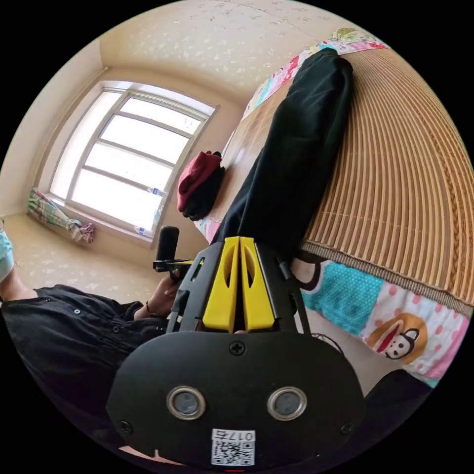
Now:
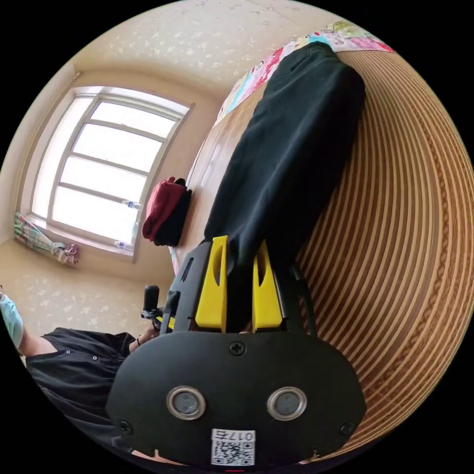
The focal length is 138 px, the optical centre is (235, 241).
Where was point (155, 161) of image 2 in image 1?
[182, 154]
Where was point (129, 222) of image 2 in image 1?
[151, 209]
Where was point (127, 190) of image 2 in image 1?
[152, 179]
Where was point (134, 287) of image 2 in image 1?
[148, 273]
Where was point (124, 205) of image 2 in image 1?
[148, 192]
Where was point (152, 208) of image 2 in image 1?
[190, 171]
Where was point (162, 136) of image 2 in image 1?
[189, 132]
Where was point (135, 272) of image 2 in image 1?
[151, 259]
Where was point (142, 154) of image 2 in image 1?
[169, 147]
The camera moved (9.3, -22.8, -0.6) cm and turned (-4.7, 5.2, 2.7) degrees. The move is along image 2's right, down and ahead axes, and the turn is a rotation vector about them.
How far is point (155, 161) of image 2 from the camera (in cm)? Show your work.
Same point in image 1: (182, 154)
Lens distortion: too large to triangulate
Depth ≈ 130.4 cm
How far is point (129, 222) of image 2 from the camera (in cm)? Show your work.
Same point in image 1: (151, 209)
Lens distortion: too large to triangulate
Depth ≈ 136.1 cm
